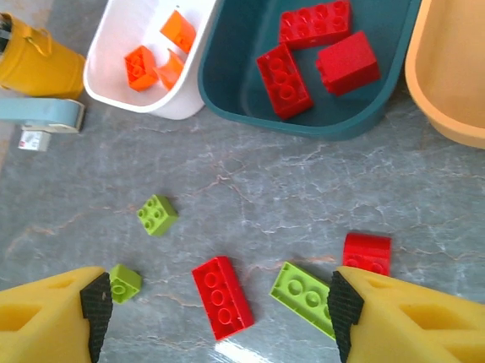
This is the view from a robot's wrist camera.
(1) Within the frame, could more equal-width items be lined up side by side to the right of the orange rounded plastic tub seen at 446,52 than to its left?
Solution: no
(2) Taking x to grow rightward, would the offset dx = x_object - x_centre for the orange rounded plastic tub seen at 446,52 be positive or negative?
Solution: positive
